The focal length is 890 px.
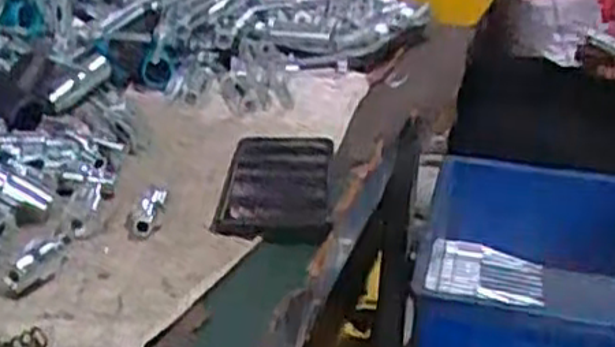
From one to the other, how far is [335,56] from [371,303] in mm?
386

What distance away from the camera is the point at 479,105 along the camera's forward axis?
115.4 centimetres

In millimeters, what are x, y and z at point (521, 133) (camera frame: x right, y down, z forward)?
(287, -54, 1200)

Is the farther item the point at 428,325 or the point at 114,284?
the point at 428,325

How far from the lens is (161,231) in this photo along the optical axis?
0.567 m

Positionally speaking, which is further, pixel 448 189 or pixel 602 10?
pixel 602 10

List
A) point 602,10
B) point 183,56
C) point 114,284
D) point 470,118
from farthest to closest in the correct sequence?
point 602,10
point 470,118
point 183,56
point 114,284

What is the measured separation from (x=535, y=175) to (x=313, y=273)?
2.457 ft

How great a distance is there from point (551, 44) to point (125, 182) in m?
1.639

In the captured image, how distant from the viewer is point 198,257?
1.766 feet

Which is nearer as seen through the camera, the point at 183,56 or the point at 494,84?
the point at 183,56

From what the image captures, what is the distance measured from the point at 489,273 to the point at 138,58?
63.0cm

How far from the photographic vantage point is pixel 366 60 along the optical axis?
94.9 centimetres

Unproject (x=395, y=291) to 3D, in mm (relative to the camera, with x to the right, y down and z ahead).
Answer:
(119, 160, 1200)

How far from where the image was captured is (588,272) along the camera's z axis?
4.041 ft

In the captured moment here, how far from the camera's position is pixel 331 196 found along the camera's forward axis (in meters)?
0.652

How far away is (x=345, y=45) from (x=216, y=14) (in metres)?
0.142

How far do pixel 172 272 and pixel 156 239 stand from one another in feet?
0.146

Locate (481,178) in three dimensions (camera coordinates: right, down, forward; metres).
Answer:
(0.241, 0.007, 1.234)

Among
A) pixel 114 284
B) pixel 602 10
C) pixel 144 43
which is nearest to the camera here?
pixel 114 284

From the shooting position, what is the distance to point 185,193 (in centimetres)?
62.7

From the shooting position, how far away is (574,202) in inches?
47.25

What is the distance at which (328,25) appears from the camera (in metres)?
0.963
